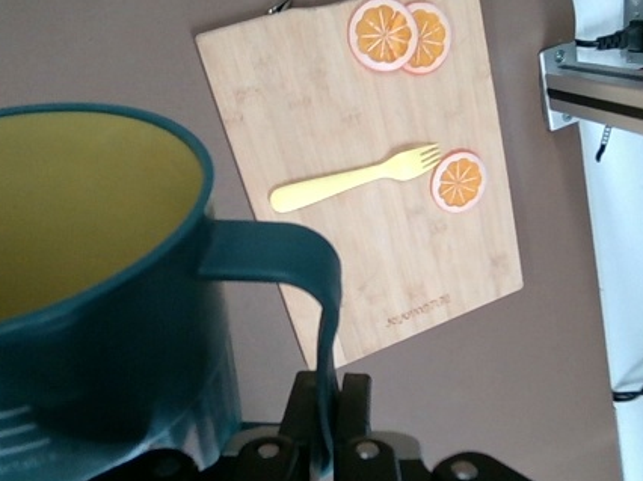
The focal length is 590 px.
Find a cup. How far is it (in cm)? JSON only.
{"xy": [56, 254], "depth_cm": 16.0}
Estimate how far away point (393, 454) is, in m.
0.12
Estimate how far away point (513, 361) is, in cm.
66.6
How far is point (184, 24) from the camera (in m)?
0.44
